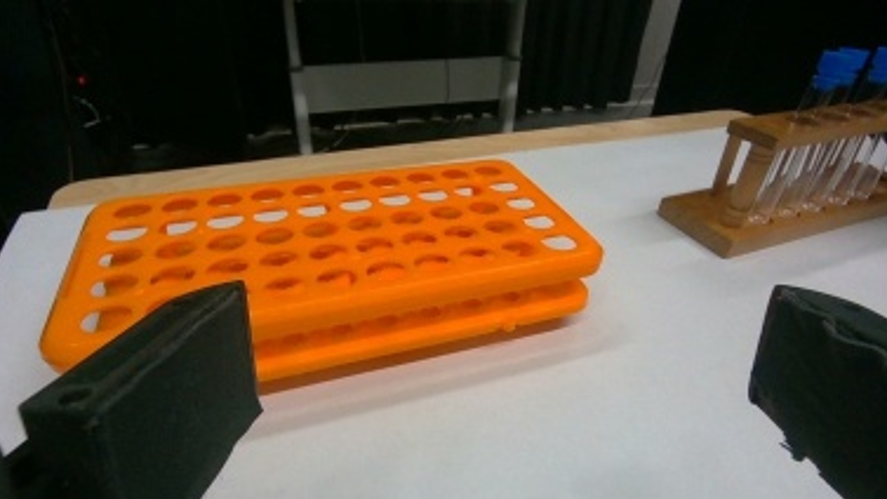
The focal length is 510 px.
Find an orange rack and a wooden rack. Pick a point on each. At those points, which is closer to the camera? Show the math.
Orange rack: pixel (401, 260), depth ≈ 24.1 cm
Wooden rack: pixel (709, 213), depth ≈ 37.0 cm
Depths: 24.1 < 37.0
Closer: orange rack
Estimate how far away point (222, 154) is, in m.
1.652
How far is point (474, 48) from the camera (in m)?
2.195
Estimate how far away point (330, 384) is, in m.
0.240
